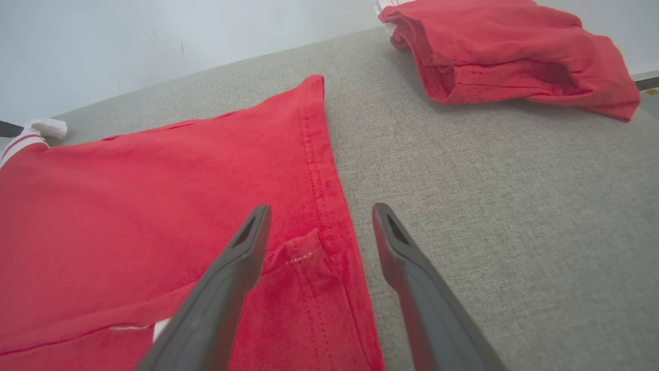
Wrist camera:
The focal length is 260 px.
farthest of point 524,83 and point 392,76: Point 392,76
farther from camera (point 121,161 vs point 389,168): Point 121,161
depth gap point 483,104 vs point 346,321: 8.4 centimetres
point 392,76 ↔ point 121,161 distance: 24.1 centimetres
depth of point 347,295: 11.6 centimetres
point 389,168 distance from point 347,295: 8.1 centimetres
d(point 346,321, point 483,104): 18.0 centimetres
